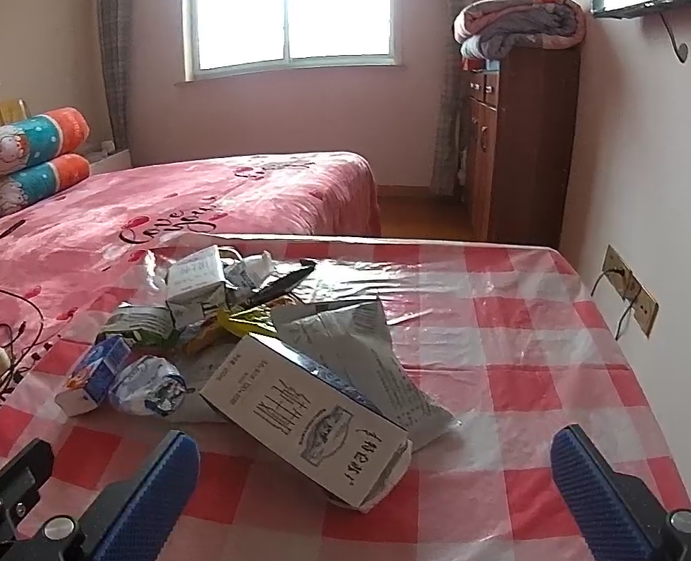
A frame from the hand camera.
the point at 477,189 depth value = 196 cm
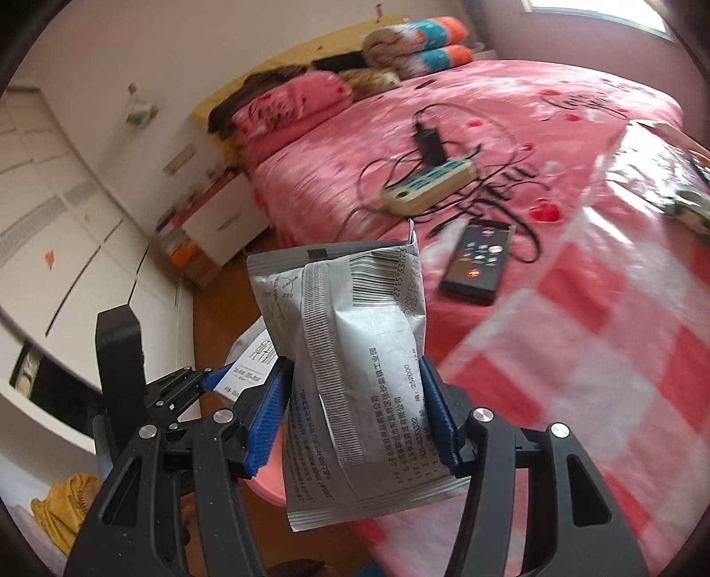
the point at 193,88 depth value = 122 cm
